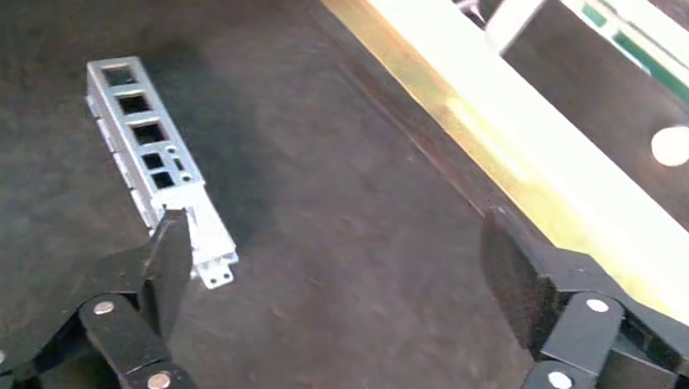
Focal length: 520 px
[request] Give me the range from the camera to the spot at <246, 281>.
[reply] 24.8 cm
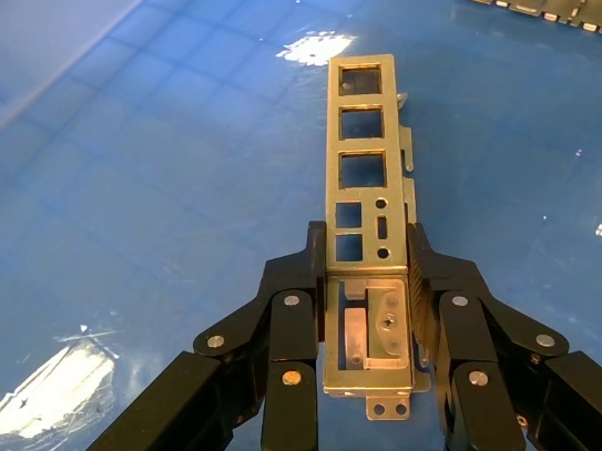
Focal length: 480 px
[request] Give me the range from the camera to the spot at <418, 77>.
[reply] 21.5 cm
